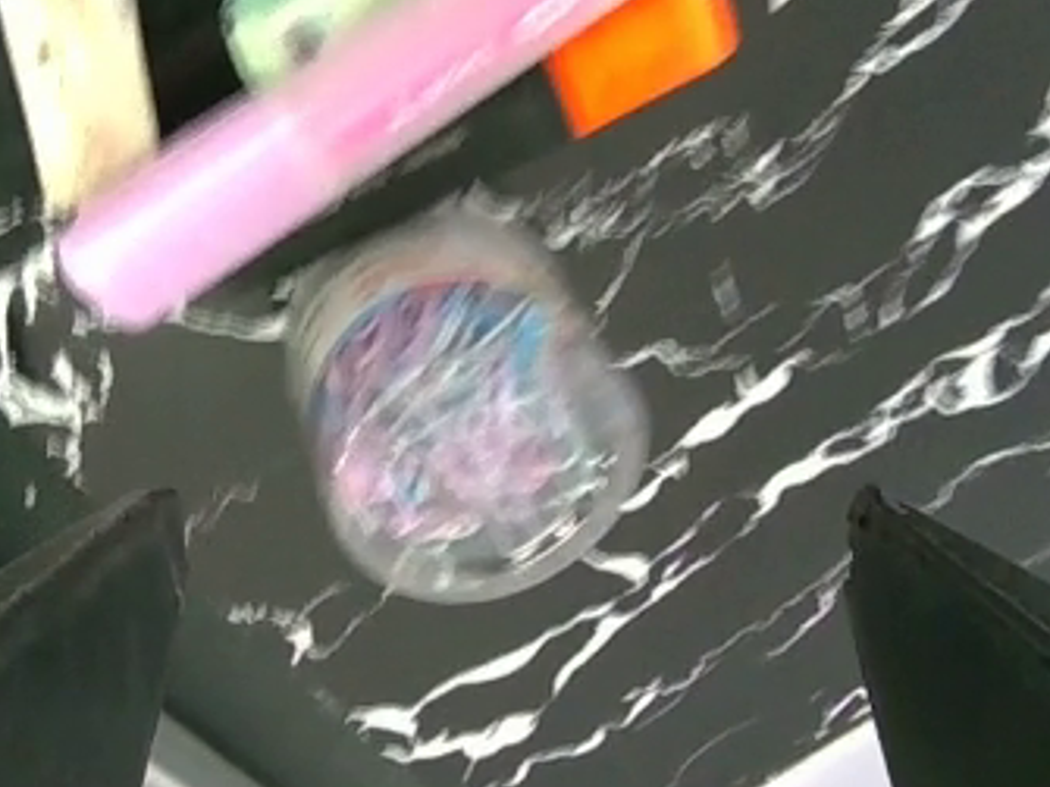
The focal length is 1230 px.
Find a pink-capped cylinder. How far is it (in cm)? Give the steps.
Position in the image: (271, 158)
Opposite edges: (342, 38), (414, 145)
Span in the image = sqrt((414 - 342)^2 + (145 - 38)^2) = 129 px
Real span: about 2.1 cm
Distance from the camera = focal length * real span / span in the image = 1230 * 2.1 / 129 = 20.0 cm
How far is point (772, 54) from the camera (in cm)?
25.3
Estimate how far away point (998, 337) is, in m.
0.320
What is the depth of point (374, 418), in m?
0.219
